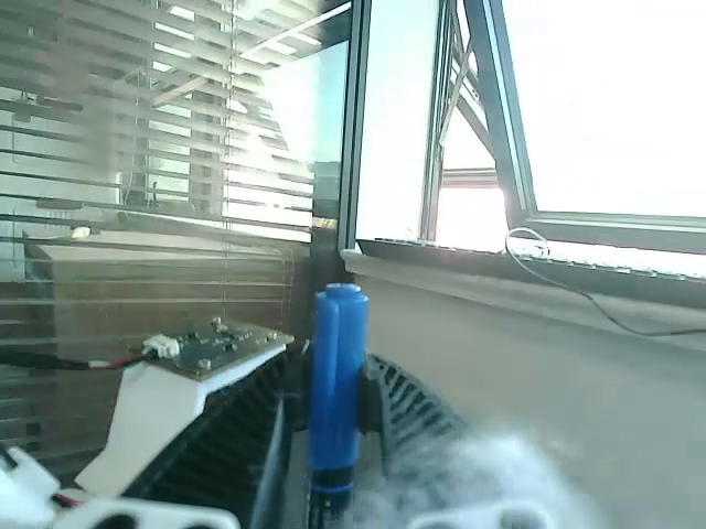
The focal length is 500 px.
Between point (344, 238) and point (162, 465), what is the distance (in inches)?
27.25

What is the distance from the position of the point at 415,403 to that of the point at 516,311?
450mm

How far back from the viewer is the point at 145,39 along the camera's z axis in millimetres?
601

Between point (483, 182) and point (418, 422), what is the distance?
2.995 ft

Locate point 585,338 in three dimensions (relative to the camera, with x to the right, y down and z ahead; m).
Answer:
(0.206, 0.070, 0.471)

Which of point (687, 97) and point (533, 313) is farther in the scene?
point (687, 97)

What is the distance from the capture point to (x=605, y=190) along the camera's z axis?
0.794 metres

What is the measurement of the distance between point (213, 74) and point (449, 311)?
0.434m

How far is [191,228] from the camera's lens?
0.653m

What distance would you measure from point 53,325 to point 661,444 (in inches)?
24.85

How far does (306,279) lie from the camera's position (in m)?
0.761

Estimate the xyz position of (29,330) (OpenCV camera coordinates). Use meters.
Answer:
(-0.374, 0.072, 0.553)

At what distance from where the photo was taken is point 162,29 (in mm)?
612

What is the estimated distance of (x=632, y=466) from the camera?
1.470 ft

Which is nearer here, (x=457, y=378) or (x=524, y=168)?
(x=457, y=378)

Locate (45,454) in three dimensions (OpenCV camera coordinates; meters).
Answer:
(-0.378, 0.223, 0.585)

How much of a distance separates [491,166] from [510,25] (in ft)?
0.838

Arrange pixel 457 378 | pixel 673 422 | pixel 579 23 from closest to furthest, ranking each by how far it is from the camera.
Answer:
pixel 673 422, pixel 457 378, pixel 579 23

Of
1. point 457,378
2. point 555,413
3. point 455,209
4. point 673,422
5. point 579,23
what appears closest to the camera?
point 673,422

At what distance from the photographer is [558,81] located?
0.850 m

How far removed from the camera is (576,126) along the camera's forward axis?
2.718ft

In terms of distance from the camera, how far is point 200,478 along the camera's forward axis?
0.083 metres

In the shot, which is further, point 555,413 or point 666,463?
point 555,413
